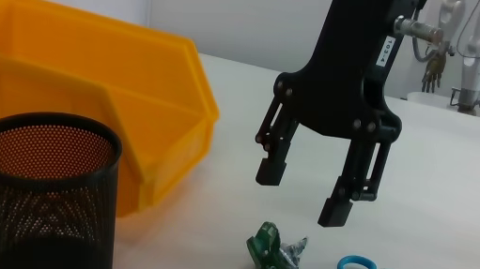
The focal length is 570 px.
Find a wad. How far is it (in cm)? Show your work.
Pixel: (274, 254)
Opposite edges: (247, 246), (298, 268)
Span in the image = √((298 − 247)² + (268 − 246)²) = 56 px
Physical span ≈ 3.9 cm
Depth = focal length × physical span / span in the image = 570 × 3.9 / 56 = 39.7 cm
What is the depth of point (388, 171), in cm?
59.2
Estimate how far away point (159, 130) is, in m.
0.52
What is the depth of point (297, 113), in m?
0.34
